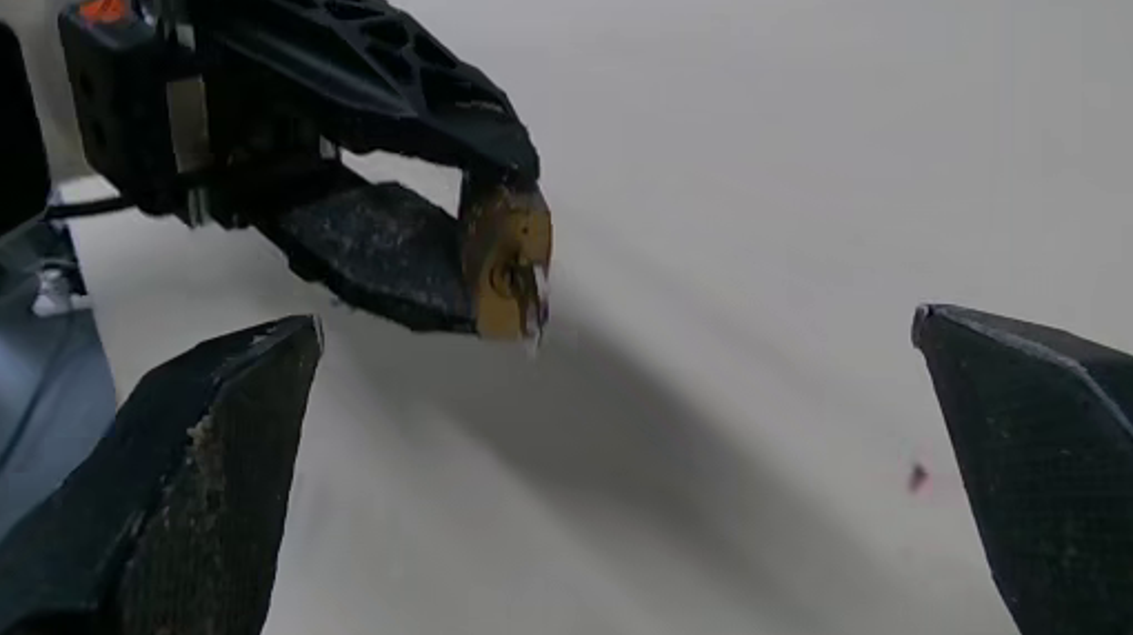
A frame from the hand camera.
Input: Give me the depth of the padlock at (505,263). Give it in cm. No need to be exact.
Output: I'd say 13 cm.
